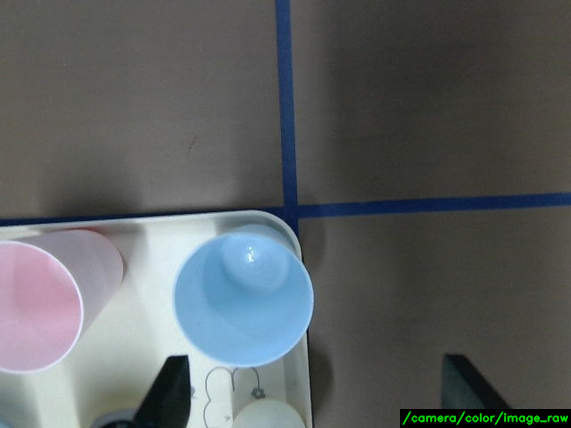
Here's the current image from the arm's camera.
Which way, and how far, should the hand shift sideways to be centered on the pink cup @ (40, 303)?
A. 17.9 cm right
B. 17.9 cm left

B.

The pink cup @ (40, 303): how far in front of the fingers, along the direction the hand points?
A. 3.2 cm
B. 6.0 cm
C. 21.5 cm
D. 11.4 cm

D.

